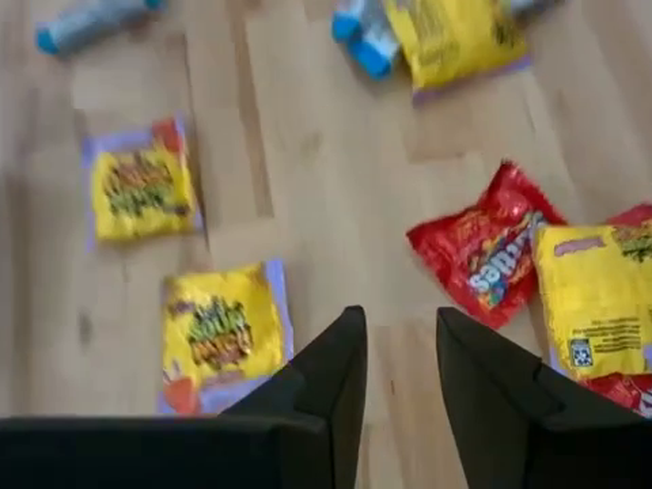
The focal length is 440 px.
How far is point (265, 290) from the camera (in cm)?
24.9
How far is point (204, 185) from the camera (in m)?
0.283
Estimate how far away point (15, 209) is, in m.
0.293
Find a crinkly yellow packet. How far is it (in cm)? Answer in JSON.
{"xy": [136, 165], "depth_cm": 27.3}
